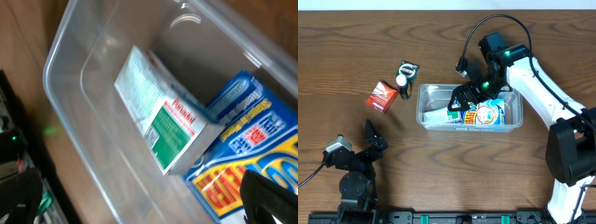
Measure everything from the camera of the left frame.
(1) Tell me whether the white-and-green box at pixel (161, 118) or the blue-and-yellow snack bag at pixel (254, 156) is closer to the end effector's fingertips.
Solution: white-and-green box
